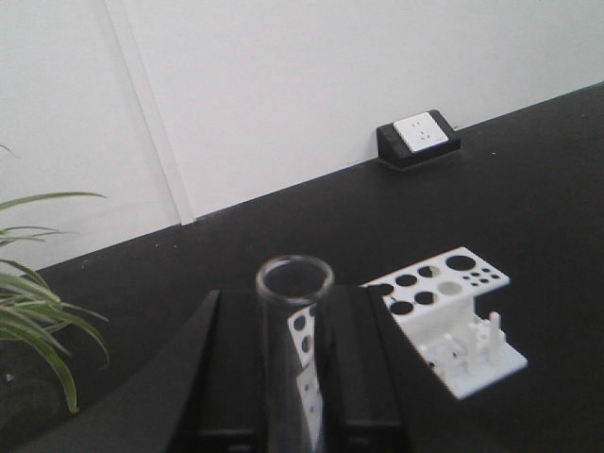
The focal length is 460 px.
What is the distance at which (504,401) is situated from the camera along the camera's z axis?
0.454 metres

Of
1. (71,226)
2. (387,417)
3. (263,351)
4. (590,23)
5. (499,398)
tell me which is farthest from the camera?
(590,23)

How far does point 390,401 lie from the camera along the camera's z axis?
0.258 ft

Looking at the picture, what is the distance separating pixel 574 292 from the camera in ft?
1.857

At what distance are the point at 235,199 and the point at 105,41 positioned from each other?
1.197 ft

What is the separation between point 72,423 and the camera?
0.225 ft

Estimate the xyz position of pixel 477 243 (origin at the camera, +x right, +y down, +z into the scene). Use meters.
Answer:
(0.269, 0.054, 0.686)

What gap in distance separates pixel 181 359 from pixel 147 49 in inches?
30.60

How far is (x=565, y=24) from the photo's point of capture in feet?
3.522

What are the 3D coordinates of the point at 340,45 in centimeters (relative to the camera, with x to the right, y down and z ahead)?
(9.0, -30.6, 89.4)

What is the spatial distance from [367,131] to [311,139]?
12.9cm

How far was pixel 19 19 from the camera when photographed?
2.276 feet

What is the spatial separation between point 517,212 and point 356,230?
25.2 cm

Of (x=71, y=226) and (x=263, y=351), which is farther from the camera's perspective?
(x=71, y=226)

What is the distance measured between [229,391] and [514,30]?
1.148 metres

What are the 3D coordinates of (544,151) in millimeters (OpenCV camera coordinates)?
(483, -105, 906)

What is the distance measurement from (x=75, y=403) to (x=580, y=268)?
0.642 metres

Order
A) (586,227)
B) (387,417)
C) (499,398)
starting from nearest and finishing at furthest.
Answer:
(387,417) → (499,398) → (586,227)

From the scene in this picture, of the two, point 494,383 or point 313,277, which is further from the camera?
point 494,383

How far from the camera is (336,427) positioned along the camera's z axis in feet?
0.260

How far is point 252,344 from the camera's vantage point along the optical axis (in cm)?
9.6

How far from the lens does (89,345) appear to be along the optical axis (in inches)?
25.18

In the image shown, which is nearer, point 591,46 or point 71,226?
point 71,226
